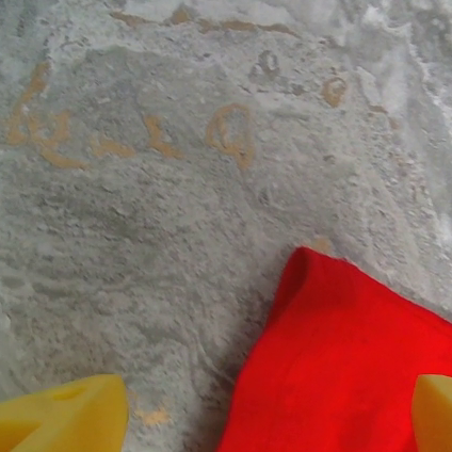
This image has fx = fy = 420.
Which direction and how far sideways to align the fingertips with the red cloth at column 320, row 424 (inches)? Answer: 0.6 inches to the right
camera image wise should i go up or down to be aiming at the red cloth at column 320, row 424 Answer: Down
